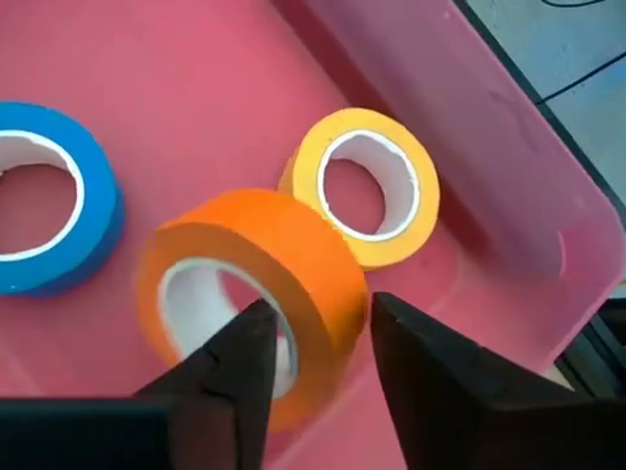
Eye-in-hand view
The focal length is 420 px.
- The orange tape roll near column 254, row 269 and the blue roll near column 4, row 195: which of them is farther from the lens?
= blue roll
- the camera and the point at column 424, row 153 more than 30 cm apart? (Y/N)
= N
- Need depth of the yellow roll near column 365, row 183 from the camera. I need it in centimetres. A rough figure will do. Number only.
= 19
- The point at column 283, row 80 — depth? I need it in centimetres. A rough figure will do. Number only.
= 19
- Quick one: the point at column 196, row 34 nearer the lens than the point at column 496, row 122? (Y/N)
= N
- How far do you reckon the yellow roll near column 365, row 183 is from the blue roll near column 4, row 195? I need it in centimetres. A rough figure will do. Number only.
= 14
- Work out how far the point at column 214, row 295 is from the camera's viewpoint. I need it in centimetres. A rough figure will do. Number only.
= 13
